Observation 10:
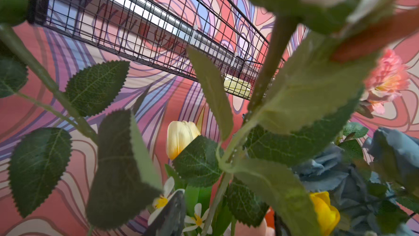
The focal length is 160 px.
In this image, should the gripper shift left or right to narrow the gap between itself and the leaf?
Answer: left
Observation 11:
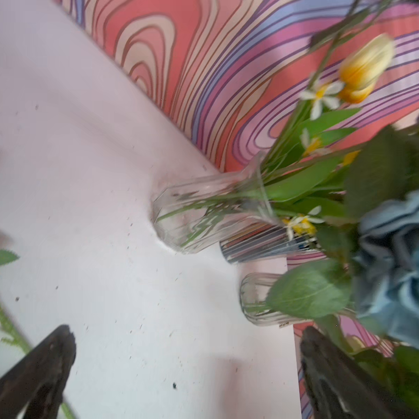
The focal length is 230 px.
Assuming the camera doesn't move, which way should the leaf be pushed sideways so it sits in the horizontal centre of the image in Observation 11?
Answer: left
